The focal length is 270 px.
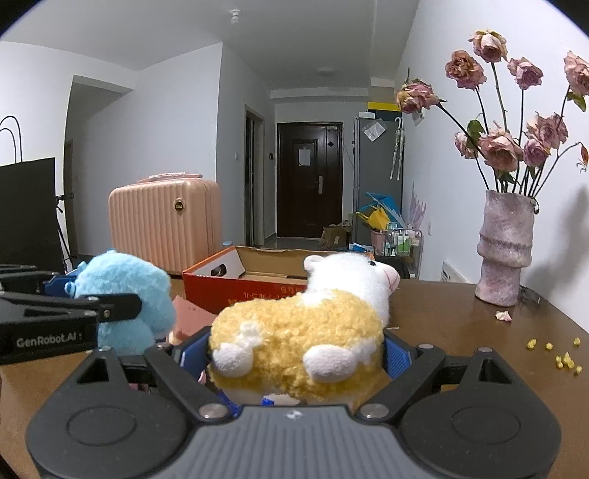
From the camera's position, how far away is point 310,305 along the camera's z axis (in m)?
0.12

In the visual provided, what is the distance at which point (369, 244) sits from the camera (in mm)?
3057

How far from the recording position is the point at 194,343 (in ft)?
0.36

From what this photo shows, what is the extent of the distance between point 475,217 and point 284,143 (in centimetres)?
421.6

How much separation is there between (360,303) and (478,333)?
1.281 ft

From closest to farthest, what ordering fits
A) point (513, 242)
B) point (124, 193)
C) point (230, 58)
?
point (513, 242) < point (124, 193) < point (230, 58)

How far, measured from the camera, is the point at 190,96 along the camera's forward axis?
250.4 cm

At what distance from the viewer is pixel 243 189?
11.643 ft

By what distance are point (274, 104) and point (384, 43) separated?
270.0 cm

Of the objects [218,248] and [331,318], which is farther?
[218,248]

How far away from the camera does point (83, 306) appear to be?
0.12 m

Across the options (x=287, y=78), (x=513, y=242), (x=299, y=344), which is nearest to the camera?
(x=299, y=344)

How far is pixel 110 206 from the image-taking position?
1.987 feet

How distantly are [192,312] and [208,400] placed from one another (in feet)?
1.02

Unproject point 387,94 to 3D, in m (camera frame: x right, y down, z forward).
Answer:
(1.249, -2.328, 3.034)

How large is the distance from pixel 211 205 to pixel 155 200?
0.460ft

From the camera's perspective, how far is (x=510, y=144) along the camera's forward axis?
28.9 cm

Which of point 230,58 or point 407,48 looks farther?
point 230,58

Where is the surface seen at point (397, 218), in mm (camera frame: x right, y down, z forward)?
(891, -416, 2267)

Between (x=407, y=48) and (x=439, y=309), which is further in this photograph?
(x=407, y=48)

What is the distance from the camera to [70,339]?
9.5 centimetres

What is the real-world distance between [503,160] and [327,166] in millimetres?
4576

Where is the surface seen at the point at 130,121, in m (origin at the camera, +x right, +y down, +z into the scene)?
(-2.128, -1.870, 2.700)
